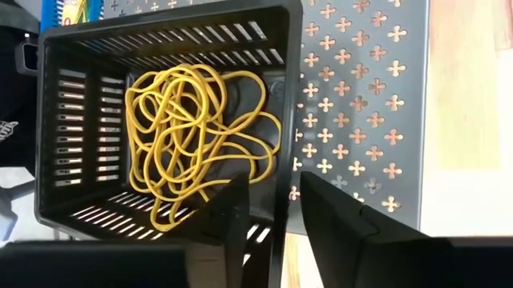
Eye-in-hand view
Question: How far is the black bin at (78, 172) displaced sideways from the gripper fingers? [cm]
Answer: left 12.3 cm

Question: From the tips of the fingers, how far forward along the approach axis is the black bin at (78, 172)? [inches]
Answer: around 2.0 in

